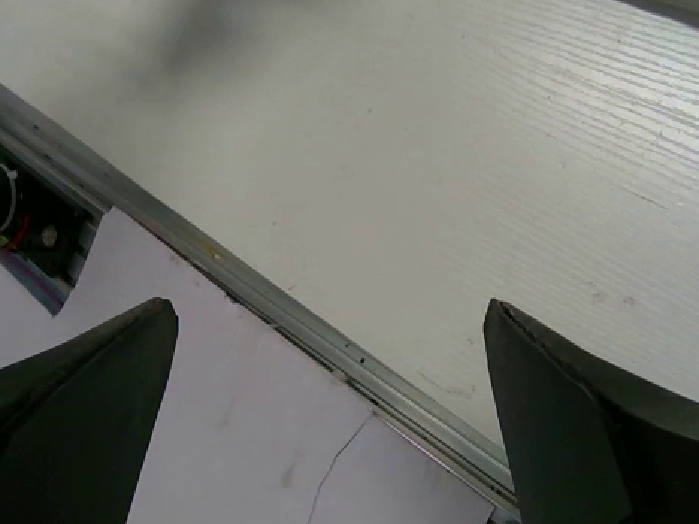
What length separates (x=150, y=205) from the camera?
1.548ft

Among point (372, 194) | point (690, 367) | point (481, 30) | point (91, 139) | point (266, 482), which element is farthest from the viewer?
point (91, 139)

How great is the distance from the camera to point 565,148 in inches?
12.19

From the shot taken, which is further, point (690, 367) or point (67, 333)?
point (67, 333)

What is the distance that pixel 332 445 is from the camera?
1.241 ft

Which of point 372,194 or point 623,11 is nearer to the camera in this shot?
point 623,11

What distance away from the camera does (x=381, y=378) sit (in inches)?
14.39

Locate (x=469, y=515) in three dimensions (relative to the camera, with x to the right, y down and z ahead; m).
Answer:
(0.068, 0.143, 0.332)

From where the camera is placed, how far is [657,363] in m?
0.29

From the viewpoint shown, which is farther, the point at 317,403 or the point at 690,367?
the point at 317,403

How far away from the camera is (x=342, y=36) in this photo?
14.96 inches

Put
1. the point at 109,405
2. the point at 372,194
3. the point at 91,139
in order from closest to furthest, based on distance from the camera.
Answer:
the point at 109,405 < the point at 372,194 < the point at 91,139

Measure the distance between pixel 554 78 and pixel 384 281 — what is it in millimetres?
152

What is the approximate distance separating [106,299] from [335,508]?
25.9 centimetres

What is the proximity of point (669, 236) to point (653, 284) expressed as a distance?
25mm

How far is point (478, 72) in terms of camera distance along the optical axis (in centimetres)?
33.4

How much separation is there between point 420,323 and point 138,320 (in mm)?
244

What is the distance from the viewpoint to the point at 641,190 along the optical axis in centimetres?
29.1

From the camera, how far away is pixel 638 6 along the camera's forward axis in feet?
0.95

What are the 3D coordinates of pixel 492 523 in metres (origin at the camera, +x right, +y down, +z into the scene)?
(0.080, 0.146, 0.328)

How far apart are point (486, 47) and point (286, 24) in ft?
0.49

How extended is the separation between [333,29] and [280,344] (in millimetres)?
214

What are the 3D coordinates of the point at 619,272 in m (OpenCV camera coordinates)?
(0.138, 0.005, 0.297)
